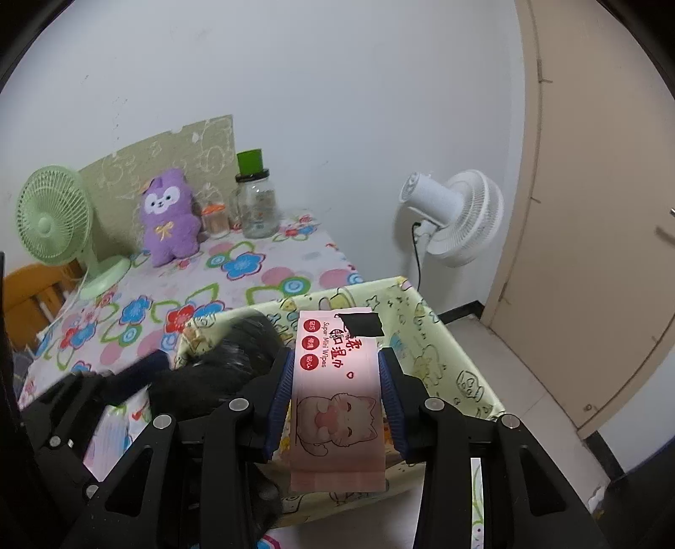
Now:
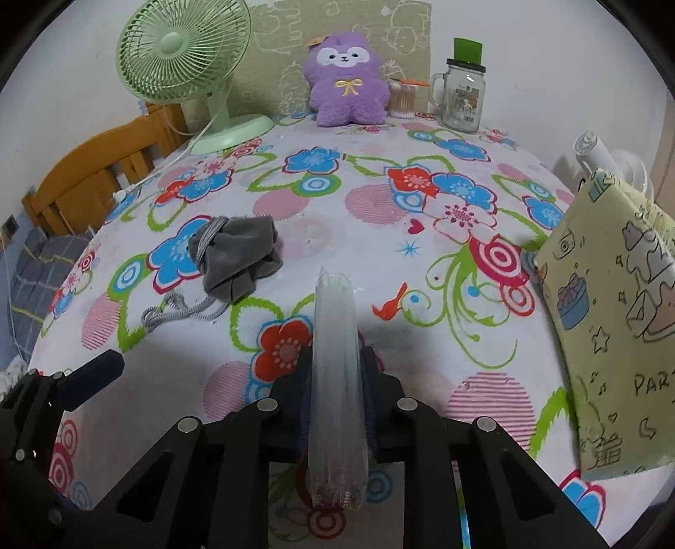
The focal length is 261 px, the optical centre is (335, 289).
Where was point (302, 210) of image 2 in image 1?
[118, 358]
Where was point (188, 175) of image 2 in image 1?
[76, 323]
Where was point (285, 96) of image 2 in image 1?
[138, 234]
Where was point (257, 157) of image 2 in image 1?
[111, 308]
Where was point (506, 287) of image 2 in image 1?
hidden
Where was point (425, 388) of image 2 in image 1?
hidden
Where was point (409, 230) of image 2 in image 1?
hidden
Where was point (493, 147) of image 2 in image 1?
[280, 247]
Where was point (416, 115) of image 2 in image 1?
[232, 229]
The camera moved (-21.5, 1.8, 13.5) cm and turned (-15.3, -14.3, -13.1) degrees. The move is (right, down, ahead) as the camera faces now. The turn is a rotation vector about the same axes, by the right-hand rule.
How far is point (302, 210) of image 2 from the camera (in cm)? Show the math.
Same point in image 1: (118, 358)
Lens distortion: too large to triangulate
Estimated depth ≈ 21.7 cm
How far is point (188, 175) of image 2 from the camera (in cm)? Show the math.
Same point in image 1: (76, 323)
Lens distortion: too large to triangulate
Estimated depth ≈ 30.5 cm
